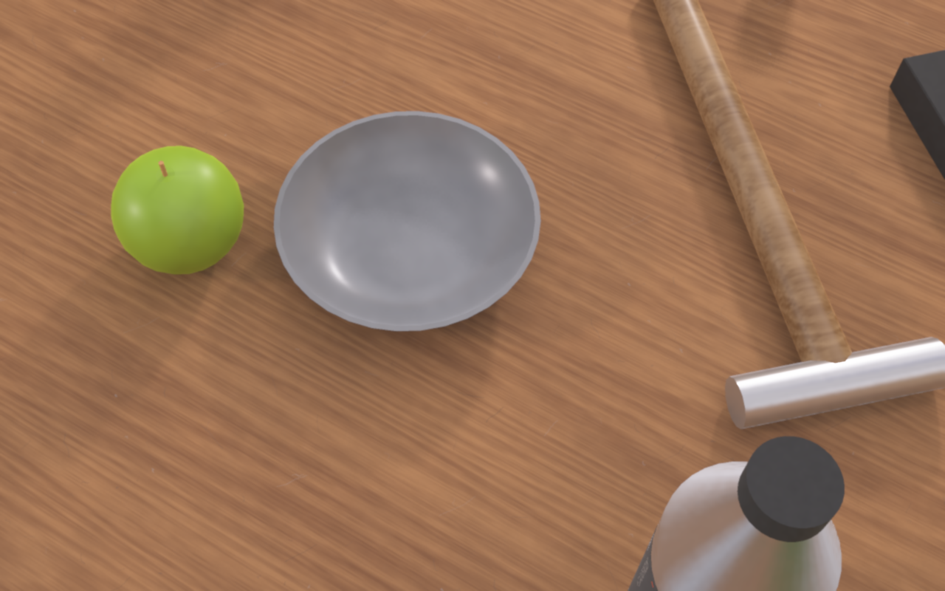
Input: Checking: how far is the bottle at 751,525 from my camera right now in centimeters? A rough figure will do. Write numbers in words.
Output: Thirty-six centimetres
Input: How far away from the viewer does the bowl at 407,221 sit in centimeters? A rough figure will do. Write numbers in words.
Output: Sixty-four centimetres
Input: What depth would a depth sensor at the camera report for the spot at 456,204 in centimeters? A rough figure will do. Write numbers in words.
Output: Sixty-five centimetres
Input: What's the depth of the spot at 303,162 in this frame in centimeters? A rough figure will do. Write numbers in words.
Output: Sixty-three centimetres
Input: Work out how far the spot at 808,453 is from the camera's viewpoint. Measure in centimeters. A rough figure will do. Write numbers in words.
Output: Thirty-five centimetres
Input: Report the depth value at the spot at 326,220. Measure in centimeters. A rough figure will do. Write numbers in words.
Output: Sixty-three centimetres
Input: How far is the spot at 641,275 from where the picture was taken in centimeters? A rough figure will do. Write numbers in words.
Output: Sixty-three centimetres
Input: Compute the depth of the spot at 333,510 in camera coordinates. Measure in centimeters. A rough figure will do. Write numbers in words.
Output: Fifty-six centimetres
